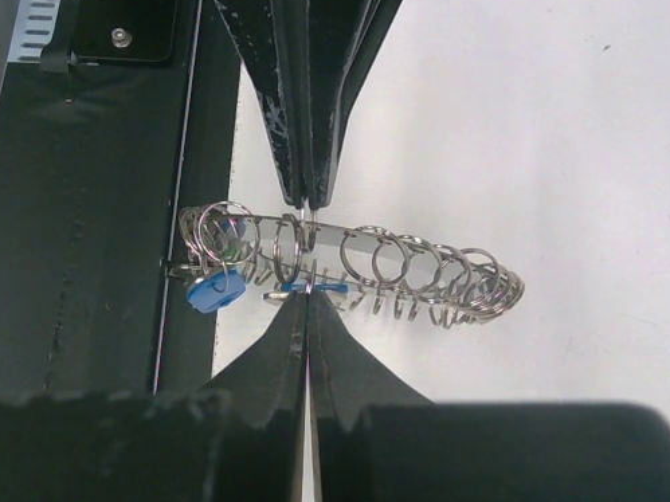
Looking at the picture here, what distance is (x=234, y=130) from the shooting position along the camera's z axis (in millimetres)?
362

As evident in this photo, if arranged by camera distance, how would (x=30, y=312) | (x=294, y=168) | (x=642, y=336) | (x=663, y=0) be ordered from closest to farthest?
1. (x=294, y=168)
2. (x=30, y=312)
3. (x=642, y=336)
4. (x=663, y=0)

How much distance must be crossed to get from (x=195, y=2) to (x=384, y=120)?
0.166 meters

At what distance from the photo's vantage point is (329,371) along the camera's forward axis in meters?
0.091

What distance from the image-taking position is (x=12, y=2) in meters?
0.369

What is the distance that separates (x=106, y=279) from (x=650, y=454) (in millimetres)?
337

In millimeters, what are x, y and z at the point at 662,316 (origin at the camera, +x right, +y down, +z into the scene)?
(214, 42, 350)

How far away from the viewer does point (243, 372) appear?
0.089 meters

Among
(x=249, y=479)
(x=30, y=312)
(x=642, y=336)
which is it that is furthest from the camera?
(x=642, y=336)

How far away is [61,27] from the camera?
0.362m

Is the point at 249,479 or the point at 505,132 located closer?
the point at 249,479

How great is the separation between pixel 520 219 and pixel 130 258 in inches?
10.19

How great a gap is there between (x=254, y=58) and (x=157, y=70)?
277 mm

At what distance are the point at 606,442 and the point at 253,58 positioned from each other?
11.0 centimetres

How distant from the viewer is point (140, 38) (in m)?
0.361

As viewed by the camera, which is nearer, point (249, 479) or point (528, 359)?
point (249, 479)

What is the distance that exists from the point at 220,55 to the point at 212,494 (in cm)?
38.4

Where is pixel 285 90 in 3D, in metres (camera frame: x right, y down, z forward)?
(-0.012, -0.039, 0.125)

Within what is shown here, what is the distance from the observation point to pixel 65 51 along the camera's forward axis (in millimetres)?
356

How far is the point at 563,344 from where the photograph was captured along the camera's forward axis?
0.341m

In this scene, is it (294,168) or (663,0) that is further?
(663,0)

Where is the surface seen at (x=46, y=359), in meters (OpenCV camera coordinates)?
(-0.177, 0.066, 0.312)

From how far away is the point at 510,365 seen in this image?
33.5 centimetres
